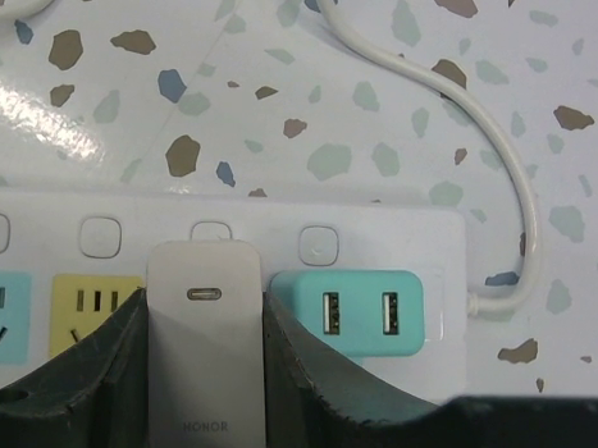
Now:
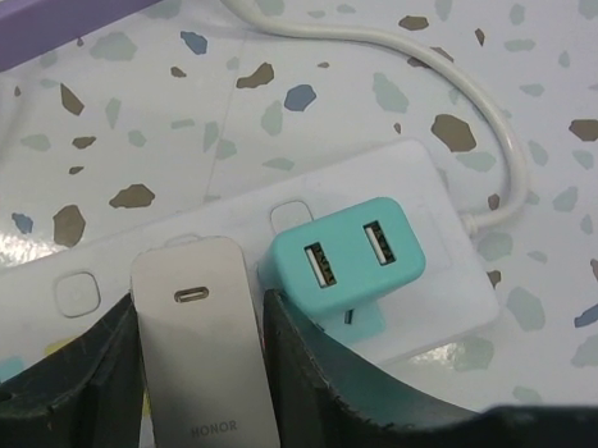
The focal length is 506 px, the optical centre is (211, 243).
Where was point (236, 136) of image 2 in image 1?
[249, 15]
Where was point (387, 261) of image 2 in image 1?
moved
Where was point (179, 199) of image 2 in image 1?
[177, 57]
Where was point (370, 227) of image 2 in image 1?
moved
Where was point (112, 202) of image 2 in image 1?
[113, 39]
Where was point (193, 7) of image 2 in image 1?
out of view
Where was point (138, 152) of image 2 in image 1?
[152, 0]
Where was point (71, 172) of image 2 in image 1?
out of view
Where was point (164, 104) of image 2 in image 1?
out of view
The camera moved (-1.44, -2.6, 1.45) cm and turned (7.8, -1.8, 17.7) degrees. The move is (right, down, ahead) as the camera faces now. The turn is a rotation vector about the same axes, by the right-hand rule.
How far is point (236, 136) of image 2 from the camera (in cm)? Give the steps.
Match in image 1: (249, 15)
Lens distortion: small
Without the rotation = (249, 15) rotated by (-7.8, 1.8, -17.7) degrees = (205, 89)
Disparity in y = 89 - 136 = -47 px
Pixels from centre = 89 - 243 = -154 px
Depth = (focal length * move down - pixels from centre * move ahead) / disparity = (506 * (-2.6) - (-154) * 1.45) / (-47) = (-1315.6 - (-223.3)) / (-47) = -1092.3 / (-47) = 23.2 cm
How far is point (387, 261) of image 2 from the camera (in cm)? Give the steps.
Match in image 1: it moved, so can't triangulate
Estimated depth ≈ 13.9 cm
